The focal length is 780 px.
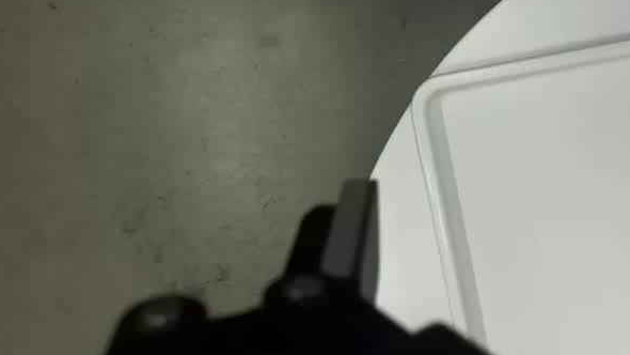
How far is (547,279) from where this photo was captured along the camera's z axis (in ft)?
2.32

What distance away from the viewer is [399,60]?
59.05 inches

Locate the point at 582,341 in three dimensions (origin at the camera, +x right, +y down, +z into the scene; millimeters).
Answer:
(246, 153, 706)

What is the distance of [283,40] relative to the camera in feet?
5.06

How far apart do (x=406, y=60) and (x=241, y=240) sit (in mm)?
481

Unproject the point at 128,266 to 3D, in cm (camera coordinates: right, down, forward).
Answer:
(-36.0, 17.4, 165.5)

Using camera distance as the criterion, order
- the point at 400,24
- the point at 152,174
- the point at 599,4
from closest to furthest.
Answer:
the point at 599,4
the point at 400,24
the point at 152,174

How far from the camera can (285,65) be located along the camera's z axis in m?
1.55

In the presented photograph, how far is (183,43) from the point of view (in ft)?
5.20

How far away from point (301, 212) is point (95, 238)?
416 millimetres

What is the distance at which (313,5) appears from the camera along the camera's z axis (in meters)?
1.52

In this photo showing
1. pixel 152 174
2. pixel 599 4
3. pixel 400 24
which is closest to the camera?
pixel 599 4

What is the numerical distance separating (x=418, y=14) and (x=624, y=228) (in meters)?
0.88

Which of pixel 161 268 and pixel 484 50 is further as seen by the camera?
pixel 161 268

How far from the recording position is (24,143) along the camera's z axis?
1675 mm

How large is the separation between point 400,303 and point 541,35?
0.28 meters

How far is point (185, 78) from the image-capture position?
159.2 cm

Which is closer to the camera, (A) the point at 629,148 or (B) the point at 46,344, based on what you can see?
(A) the point at 629,148

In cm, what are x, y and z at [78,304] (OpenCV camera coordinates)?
(-46.0, 24.8, 168.4)

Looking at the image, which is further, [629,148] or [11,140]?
[11,140]

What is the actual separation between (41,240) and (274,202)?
47.7cm

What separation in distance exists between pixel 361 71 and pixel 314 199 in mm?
268

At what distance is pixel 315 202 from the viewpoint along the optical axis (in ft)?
5.14
